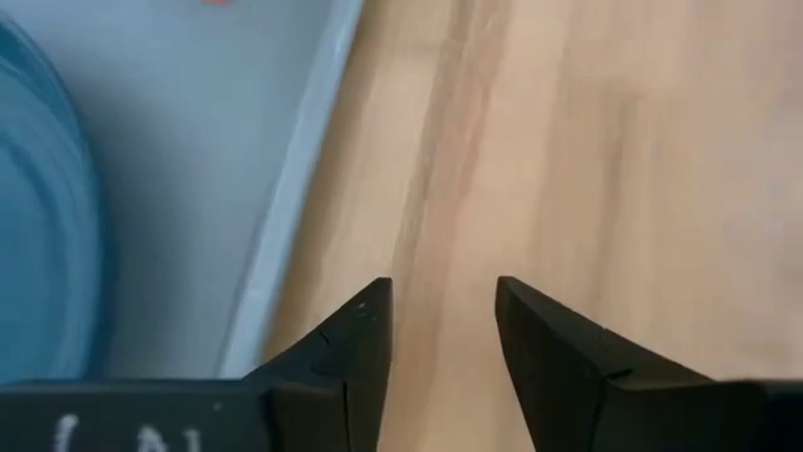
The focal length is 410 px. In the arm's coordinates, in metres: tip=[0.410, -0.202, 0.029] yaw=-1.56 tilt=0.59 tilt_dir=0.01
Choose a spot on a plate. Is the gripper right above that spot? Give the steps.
Plate: at (44, 226)
Going straight down, the gripper lands at: (434, 307)
Offset right in the image: about -0.148 m
Offset up in the image: about 0.031 m
Image right, in the arm's axes = (cos(yaw), sin(yaw)) = (cos(-1.56), sin(-1.56)) = (0.011, -1.000)
Image up, in the arm's axes = (-sin(yaw), cos(yaw)) = (1.000, 0.011)
Move = offset right * image right + offset up * image up = -0.148 * (0.011, -1.000) + 0.031 * (1.000, 0.011) = (0.029, 0.148) m
Target = tip + move = (0.410, -0.202) + (0.029, 0.148) = (0.439, -0.054) m
Length of the move = sqrt(0.029^2 + 0.148^2) = 0.151 m
Lined up (within 0.02 m)? 0.151 >= 0.02, so no
